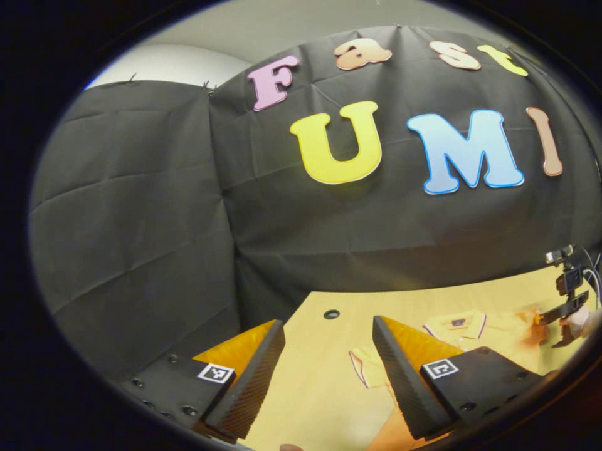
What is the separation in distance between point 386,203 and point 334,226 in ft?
0.741

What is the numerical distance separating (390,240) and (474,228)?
32.5cm

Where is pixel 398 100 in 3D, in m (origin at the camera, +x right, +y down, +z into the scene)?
(0.375, -0.589, 0.596)

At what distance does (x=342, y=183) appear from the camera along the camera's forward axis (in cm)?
74.5

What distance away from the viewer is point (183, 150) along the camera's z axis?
937 millimetres

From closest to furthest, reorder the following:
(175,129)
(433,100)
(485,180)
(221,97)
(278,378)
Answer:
(278,378) < (485,180) < (433,100) < (175,129) < (221,97)

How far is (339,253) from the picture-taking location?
2.557 feet

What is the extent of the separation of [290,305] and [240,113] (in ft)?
4.278

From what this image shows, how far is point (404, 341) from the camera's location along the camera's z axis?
90 mm

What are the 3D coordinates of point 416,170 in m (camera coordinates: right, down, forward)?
(0.401, -0.226, 0.602)

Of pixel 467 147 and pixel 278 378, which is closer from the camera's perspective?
pixel 278 378

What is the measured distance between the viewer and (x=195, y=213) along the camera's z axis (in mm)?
921

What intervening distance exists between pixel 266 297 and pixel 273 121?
1071 mm

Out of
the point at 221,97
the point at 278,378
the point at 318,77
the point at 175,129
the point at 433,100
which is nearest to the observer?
the point at 278,378

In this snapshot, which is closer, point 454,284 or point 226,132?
point 454,284

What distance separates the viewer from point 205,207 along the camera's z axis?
3.207 ft

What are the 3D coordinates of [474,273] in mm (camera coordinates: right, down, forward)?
(635, 203, 516)

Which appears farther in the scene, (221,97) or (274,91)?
(221,97)

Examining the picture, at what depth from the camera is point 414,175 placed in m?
0.607

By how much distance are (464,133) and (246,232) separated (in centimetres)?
112.2

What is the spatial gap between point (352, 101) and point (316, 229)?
0.669 meters

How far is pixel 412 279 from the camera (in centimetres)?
64.2

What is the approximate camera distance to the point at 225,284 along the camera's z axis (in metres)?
0.935
